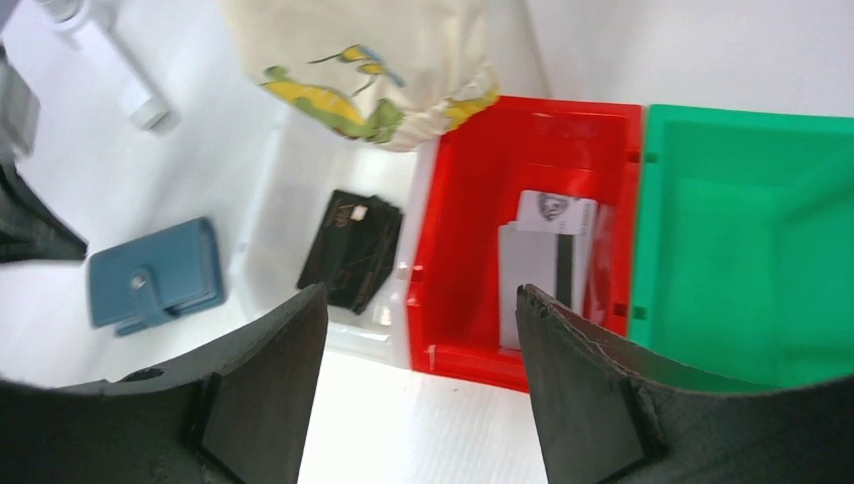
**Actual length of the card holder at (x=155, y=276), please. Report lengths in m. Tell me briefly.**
0.111 m end to end.

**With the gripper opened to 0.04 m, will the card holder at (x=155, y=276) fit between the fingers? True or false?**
false

